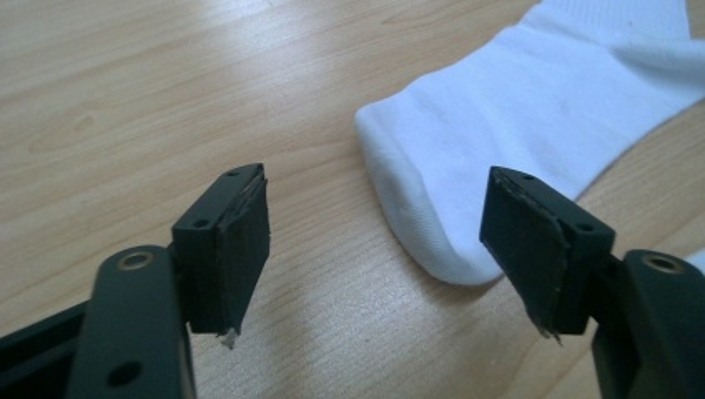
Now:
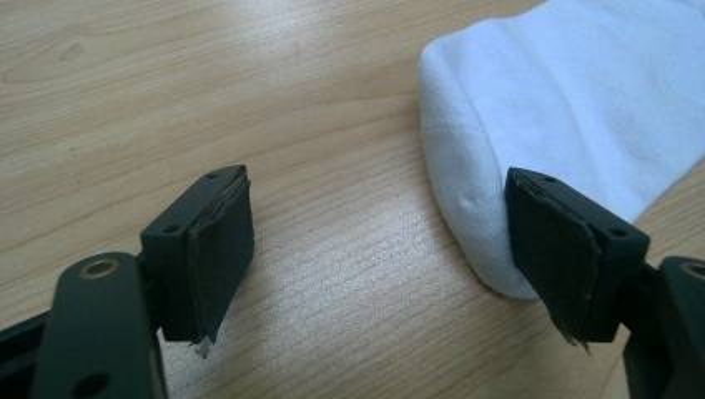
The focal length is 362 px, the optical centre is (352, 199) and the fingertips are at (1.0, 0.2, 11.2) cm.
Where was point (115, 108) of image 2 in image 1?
[118, 166]
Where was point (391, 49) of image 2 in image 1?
[344, 101]
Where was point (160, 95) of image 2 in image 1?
[154, 153]
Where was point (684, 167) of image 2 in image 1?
[588, 179]
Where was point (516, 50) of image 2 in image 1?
[444, 95]
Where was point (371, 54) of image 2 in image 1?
[327, 106]
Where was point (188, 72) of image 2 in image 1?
[177, 133]
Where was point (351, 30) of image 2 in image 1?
[311, 88]
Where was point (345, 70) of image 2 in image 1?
[304, 122]
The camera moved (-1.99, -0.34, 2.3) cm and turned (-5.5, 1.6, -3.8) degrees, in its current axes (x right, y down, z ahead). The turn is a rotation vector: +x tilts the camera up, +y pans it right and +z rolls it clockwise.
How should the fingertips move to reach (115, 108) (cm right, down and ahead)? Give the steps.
Same point in image 1: (118, 166)
Lens distortion: small, but the parallax is too slight for a reliable depth
Depth ≈ 12.2 cm
Right of the camera = (x − centre x) × depth / focal length = (115 − 352) × 12.2 / 362 = -8.0 cm
Down from the camera = (y − centre y) × depth / focal length = (108 − 199) × 12.2 / 362 = -3.1 cm
Offset = (right, down, depth) − fingertips = (-8.0, -3.1, 12.2) − (1.0, 0.2, 11.2) = (-9.0, -3.3, 1.0) cm
If I closed now, would that point be between the fingertips? no
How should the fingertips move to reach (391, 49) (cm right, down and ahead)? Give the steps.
Same point in image 1: (344, 101)
Lens distortion: small
With the camera's turn undone = (344, 101) rotated by (5.5, -1.6, 3.8) degrees = (341, 62)
Parallax in x = 341 − 391 = -50 px
Pixels from centre = 341 − 352 = -11 px
Depth = (focal length × move right − pixels from centre × move ahead) / parallax = (362 × (-1.99) − (-11) × 2.3) / (-50) = (-720.38 − (-25.3)) / (-50) = -695.08 / (-50) = 13.9 cm
Right of the camera = (x − centre x) × depth / focal length = (391 − 352) × 13.9 / 362 = 1.5 cm
Down from the camera = (y − centre y) × depth / focal length = (49 − 199) × 13.9 / 362 = -5.8 cm
Offset = (right, down, depth) − fingertips = (1.5, -5.8, 13.9) − (1.0, 0.2, 11.2) = (0.5, -6.0, 2.7) cm
If I closed now, would that point be between the fingertips? no
